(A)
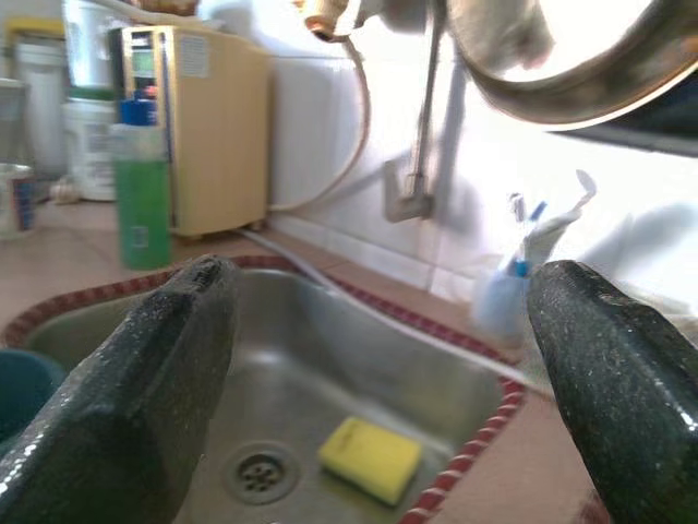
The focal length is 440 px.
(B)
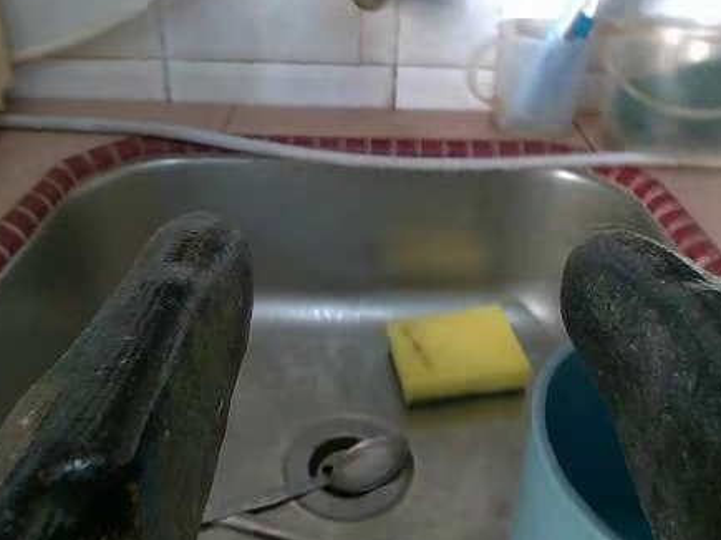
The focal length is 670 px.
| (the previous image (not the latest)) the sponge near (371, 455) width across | 10 centimetres |
